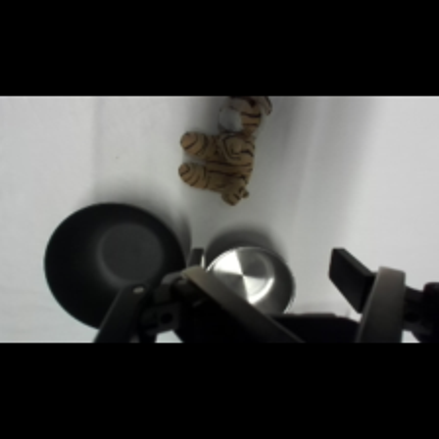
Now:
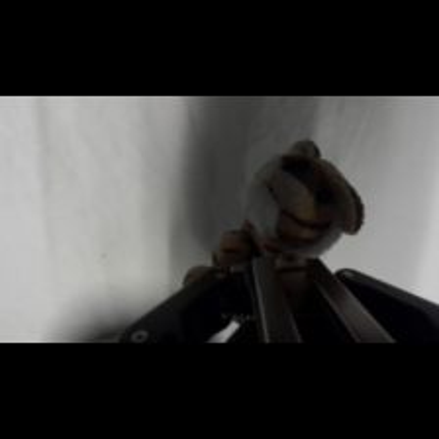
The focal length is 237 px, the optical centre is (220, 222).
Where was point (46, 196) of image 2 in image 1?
[86, 114]
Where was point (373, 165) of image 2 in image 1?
[289, 115]
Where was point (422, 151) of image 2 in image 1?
[320, 109]
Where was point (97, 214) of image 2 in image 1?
[116, 129]
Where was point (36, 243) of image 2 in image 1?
[77, 144]
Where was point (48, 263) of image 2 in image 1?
[83, 158]
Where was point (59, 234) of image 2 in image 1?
[92, 139]
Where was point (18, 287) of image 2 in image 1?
[63, 172]
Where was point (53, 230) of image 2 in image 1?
[89, 136]
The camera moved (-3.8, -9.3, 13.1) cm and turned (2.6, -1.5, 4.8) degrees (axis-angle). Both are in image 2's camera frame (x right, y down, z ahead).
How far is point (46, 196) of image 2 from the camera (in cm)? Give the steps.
Match in image 1: (86, 114)
Lens distortion: small
Without the rotation = (86, 114) rotated by (-2.6, 1.5, -4.8) degrees = (89, 139)
Disparity in y = 139 - 196 = -57 px
Pixels from centre = 139 - 222 = -83 px
Depth = (focal length × move down - pixels from centre × move ahead) / disparity = (237 × (-9.3) - (-83) × 13.1) / (-57) = (-2204.1 - (-1087.3)) / (-57) = -1116.8 / (-57) = 19.6 cm
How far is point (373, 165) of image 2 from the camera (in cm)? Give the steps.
Match in image 1: (289, 115)
Lens distortion: small
Without the rotation = (289, 115) rotated by (-2.6, 1.5, -4.8) degrees = (286, 121)
Disparity in x = 286 - 373 = -87 px
Pixels from centre = 286 - 220 = 66 px
Depth = (focal length × move right - pixels from centre × move ahead) / disparity = (237 × (-3.8) - 66 × 13.1) / (-87) = (-900.6 - 864.6) / (-87) = -1765.2 / (-87) = 20.3 cm
